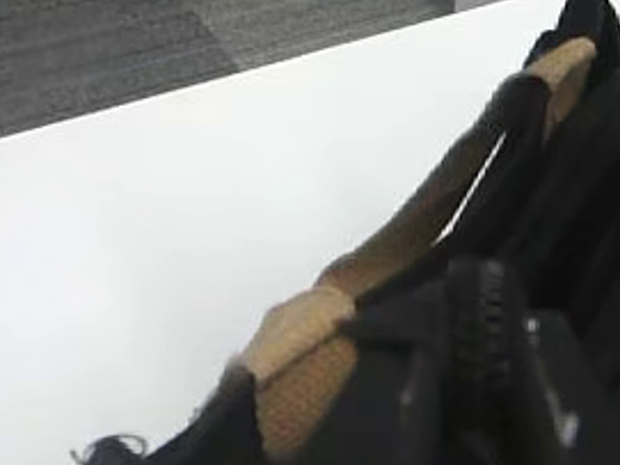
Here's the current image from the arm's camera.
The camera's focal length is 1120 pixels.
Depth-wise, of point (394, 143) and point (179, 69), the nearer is point (394, 143).
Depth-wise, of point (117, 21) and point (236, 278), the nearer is point (236, 278).
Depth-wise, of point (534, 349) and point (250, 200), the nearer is point (534, 349).
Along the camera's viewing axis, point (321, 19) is 76.6 inches out.
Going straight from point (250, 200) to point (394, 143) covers 3.0 inches.
